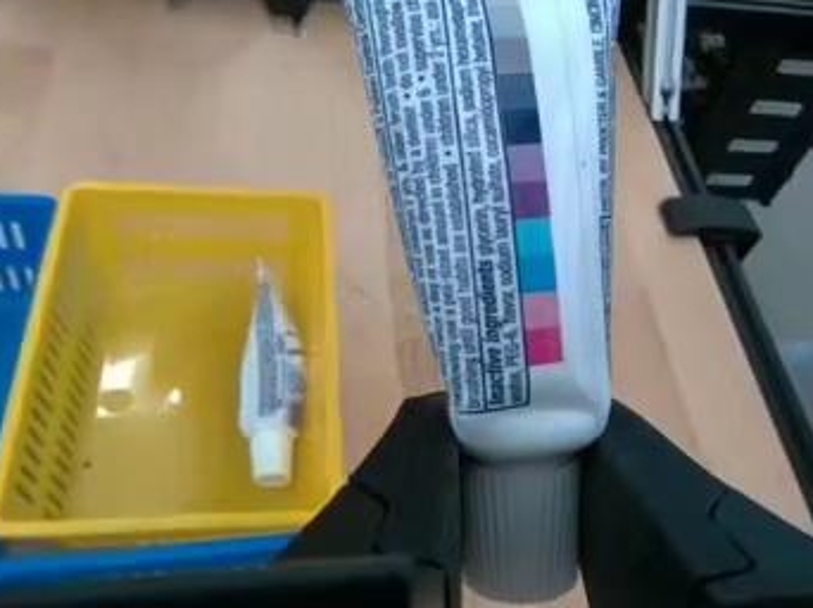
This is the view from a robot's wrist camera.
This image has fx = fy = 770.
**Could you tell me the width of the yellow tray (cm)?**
11.3 centimeters

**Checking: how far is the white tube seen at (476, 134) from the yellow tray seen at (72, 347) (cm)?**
28.5 centimeters

